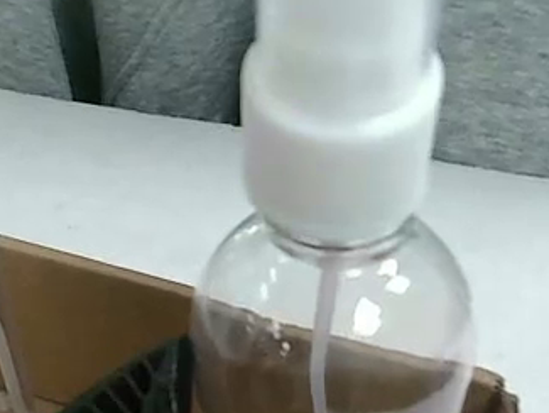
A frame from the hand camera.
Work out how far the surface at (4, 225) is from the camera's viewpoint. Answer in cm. about 33.1 centimeters
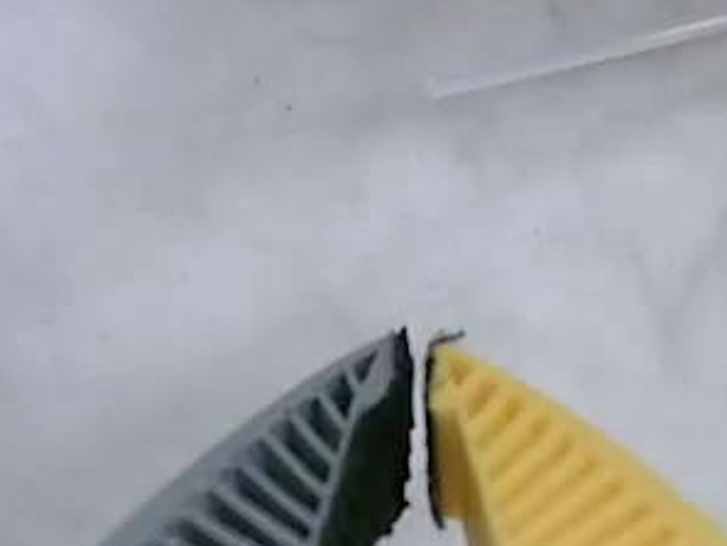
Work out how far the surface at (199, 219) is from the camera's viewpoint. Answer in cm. about 24.0 centimeters
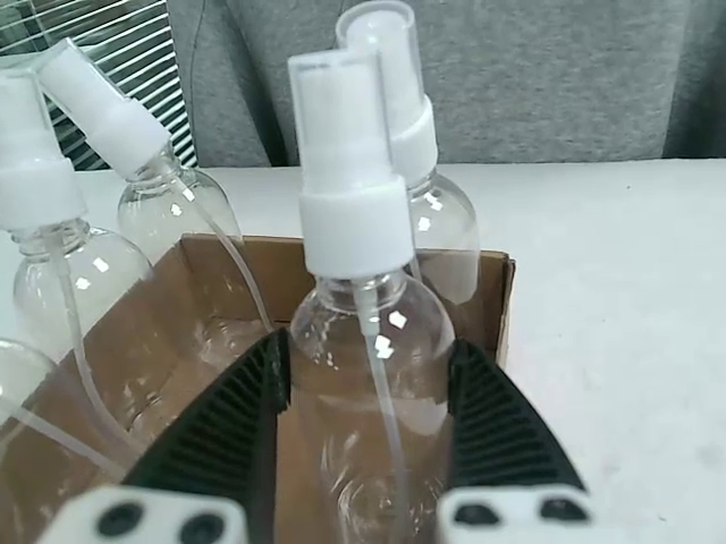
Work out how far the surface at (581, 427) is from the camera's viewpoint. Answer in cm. about 19.7 centimeters
